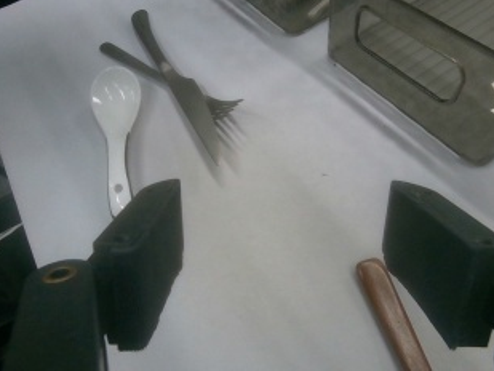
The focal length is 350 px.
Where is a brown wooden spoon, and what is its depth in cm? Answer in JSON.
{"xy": [392, 315], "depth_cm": 17.8}
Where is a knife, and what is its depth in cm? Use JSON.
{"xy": [181, 87], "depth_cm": 28.5}
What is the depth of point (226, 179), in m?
0.243
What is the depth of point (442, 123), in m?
0.220
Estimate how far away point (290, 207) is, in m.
0.225
